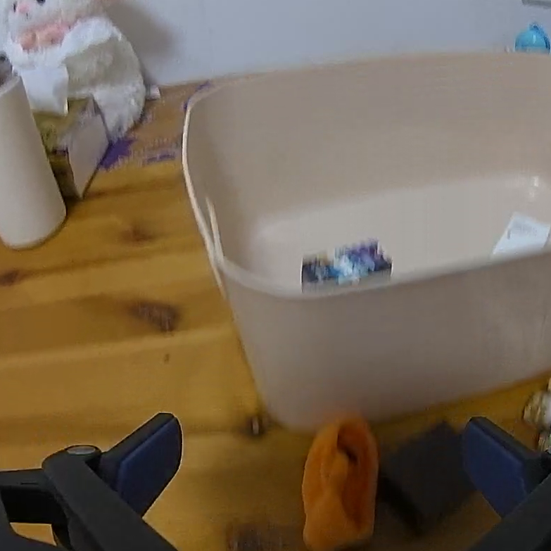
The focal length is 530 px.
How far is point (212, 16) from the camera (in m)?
0.548
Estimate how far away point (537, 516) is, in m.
0.073
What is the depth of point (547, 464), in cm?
10.1
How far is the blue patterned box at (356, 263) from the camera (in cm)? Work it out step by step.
Actual span ≈ 5.3 cm
Endpoints: (300, 275), (387, 257)
Span in the image = √((387 - 300)² + (275 - 257)²) = 89 px
Depth = focal length · actual span / span in the image = 530 · 5.3 / 89 = 31.6 cm
